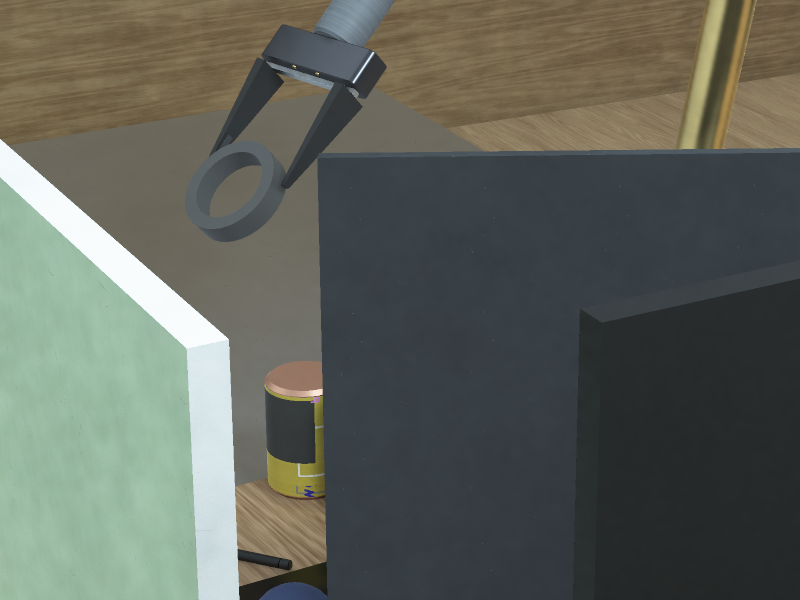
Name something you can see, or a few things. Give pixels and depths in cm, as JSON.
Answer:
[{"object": "can", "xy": [295, 430], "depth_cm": 207.0}]

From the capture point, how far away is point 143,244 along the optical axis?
2707 mm

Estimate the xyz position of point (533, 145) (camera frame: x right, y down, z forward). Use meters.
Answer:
(0.289, -0.334, 4.964)

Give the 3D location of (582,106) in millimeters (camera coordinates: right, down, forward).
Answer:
(414, -439, 5209)

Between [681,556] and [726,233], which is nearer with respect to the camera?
[681,556]

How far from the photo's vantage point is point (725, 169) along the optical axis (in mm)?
1589

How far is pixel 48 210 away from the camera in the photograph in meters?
1.157

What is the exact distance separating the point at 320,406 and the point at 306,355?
346 mm

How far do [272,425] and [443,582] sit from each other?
1.348ft

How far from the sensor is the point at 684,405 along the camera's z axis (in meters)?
1.143

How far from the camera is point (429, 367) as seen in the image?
5.396 ft

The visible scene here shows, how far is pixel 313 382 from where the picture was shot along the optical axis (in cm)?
207.5

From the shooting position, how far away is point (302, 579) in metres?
1.950

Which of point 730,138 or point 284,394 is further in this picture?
point 730,138

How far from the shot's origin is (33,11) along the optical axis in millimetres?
4579

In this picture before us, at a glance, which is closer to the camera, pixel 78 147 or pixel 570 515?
pixel 570 515

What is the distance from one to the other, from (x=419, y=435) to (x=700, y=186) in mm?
273

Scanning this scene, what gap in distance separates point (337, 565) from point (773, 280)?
640mm
